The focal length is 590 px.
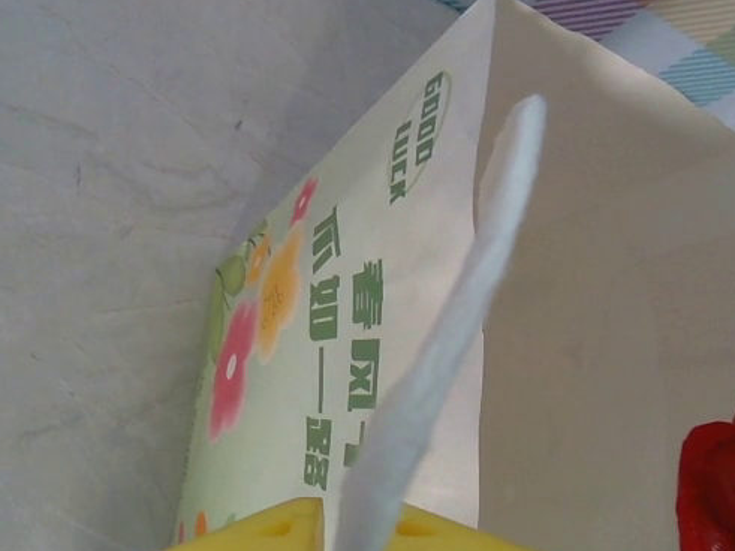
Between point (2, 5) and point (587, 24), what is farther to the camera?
point (587, 24)

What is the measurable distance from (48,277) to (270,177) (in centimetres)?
15.8

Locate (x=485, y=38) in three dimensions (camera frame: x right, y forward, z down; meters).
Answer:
(0.029, 0.149, -0.058)

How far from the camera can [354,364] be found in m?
0.163

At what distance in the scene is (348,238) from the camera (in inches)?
7.39

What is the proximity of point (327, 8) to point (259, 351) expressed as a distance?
340 mm

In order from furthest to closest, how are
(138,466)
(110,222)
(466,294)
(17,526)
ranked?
(110,222)
(138,466)
(17,526)
(466,294)

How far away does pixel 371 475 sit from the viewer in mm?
133

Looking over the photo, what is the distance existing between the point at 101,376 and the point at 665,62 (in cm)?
61.5

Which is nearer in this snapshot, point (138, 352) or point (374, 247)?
point (374, 247)

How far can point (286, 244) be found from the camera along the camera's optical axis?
0.242 m

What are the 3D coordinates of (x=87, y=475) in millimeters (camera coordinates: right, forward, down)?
(-151, 304, 108)

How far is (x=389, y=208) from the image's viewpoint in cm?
16.9

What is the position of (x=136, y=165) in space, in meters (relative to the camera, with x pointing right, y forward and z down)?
(-0.144, 0.363, -0.068)

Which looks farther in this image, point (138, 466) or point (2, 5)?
point (2, 5)

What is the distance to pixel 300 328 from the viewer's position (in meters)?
0.205

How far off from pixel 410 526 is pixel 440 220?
8.2 cm

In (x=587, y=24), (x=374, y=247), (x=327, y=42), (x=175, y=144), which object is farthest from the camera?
(x=587, y=24)

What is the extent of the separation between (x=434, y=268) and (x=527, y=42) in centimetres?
6.4

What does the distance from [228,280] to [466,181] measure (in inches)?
8.41

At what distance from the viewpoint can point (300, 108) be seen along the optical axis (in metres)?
0.437

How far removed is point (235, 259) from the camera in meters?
0.328

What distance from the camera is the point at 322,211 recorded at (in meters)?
0.216
